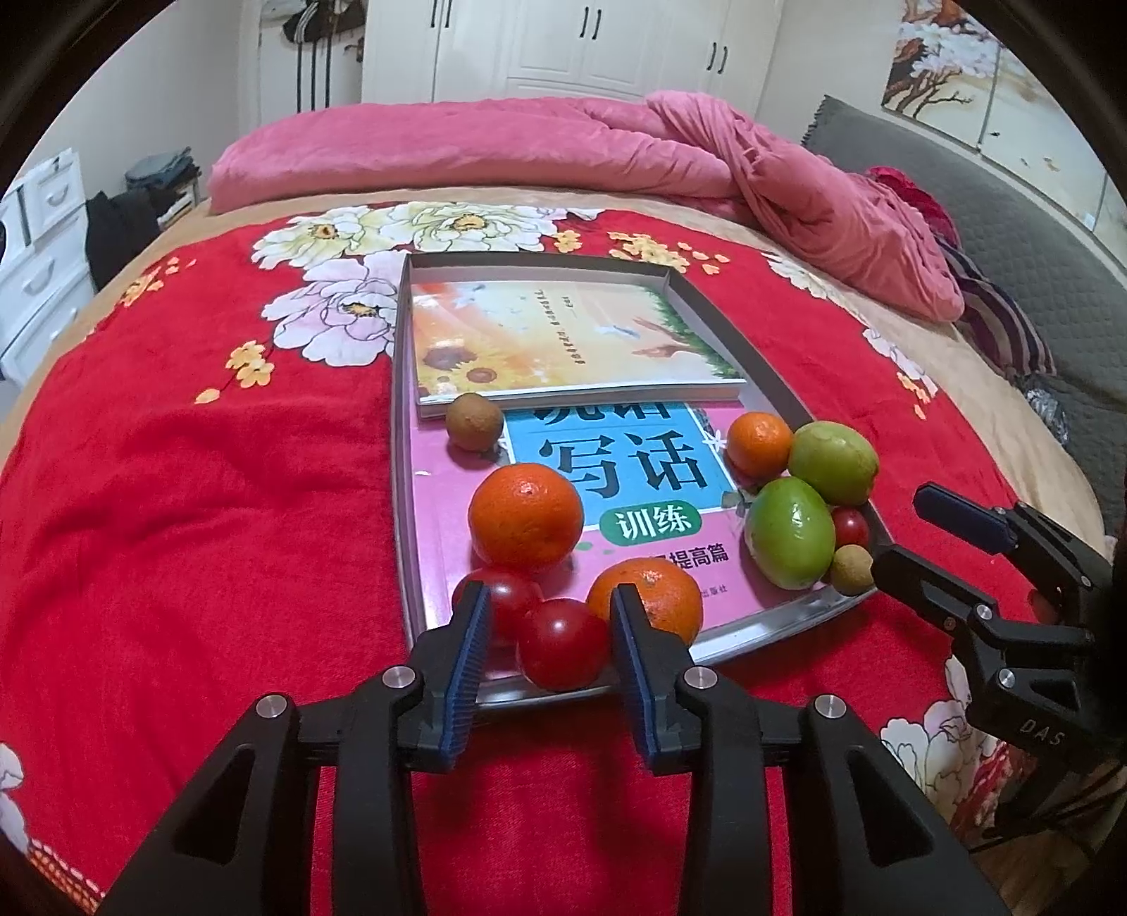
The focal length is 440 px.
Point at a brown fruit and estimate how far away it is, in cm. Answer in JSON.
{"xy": [475, 421], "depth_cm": 18.7}
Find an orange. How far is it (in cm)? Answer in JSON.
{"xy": [526, 510], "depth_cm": 14.4}
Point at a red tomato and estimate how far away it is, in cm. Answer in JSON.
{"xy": [565, 644], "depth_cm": 11.2}
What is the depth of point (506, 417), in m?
0.219
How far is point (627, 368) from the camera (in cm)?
24.6
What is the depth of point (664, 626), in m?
0.127
